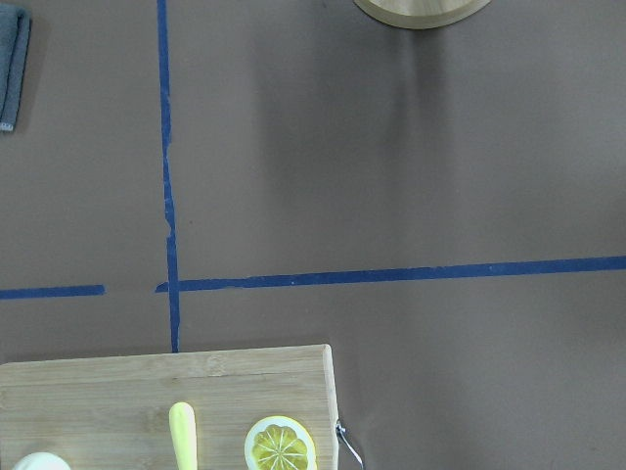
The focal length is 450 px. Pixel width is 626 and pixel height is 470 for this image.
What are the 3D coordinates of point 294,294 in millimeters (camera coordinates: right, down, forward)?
(-17, 53, 391)

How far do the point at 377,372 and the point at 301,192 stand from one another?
0.164m

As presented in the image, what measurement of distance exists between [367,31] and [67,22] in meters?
0.301

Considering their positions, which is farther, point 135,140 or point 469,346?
point 135,140

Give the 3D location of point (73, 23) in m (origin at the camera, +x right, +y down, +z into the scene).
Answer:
(-0.238, -0.209, 0.446)

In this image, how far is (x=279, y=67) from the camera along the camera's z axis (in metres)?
0.400

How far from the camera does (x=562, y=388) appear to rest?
1.132 feet

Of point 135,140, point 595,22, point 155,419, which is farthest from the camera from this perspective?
point 135,140

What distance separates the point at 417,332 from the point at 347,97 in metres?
0.205

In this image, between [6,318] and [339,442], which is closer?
[339,442]

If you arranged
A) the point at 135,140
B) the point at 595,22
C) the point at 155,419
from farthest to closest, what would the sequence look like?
the point at 135,140
the point at 155,419
the point at 595,22

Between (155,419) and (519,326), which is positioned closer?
(519,326)

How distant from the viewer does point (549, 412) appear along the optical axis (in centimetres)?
34.6

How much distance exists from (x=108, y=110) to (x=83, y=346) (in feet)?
0.749

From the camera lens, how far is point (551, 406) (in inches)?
13.63

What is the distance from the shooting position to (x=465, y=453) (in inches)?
14.11

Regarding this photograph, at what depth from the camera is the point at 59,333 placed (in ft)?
1.448

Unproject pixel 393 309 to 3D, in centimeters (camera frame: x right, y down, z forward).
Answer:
(6.6, 6.3, 37.3)

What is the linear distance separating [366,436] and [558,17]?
14.52 inches

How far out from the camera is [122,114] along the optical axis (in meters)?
0.432

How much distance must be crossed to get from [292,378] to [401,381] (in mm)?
89

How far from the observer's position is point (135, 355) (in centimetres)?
42.2

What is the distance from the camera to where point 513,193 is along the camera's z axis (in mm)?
356
